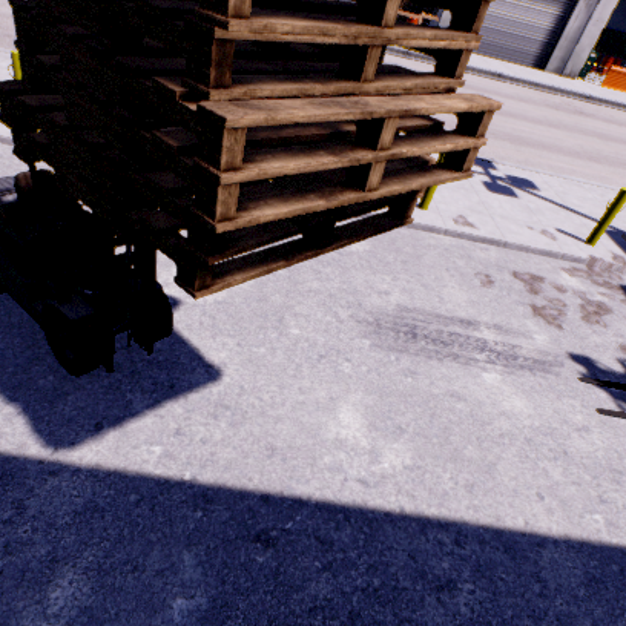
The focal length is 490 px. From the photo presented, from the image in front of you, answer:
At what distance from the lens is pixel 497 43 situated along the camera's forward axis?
32.1m

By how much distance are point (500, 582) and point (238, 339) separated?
152 inches

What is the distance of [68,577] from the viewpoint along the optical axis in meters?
3.38

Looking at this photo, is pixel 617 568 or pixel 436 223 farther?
pixel 436 223

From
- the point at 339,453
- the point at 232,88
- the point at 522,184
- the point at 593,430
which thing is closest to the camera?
the point at 232,88

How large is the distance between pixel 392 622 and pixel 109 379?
363 centimetres

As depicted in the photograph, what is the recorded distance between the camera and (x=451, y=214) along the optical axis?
10936 millimetres

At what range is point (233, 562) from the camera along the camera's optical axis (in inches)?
150

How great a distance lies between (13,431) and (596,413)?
7.02 metres

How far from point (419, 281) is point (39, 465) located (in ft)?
21.0

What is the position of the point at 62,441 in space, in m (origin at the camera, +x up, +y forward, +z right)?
(-1.21, 4.34, -2.38)

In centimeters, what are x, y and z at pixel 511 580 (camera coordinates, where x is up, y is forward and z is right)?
(-246, 436, 181)

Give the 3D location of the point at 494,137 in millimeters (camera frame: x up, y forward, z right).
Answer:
(5772, 18308, 6060)

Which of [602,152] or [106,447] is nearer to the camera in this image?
[106,447]

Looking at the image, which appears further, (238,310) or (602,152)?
(602,152)

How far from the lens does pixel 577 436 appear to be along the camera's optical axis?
247 inches

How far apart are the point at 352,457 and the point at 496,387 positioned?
2.63m

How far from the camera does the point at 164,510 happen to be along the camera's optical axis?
4.04m

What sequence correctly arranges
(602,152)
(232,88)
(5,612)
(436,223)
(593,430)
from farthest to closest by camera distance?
1. (602,152)
2. (436,223)
3. (593,430)
4. (5,612)
5. (232,88)

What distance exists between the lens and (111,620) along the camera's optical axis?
127 inches

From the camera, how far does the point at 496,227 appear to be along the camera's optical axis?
1089 centimetres

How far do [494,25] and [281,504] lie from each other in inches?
1342

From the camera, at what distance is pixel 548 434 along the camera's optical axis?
6.16m
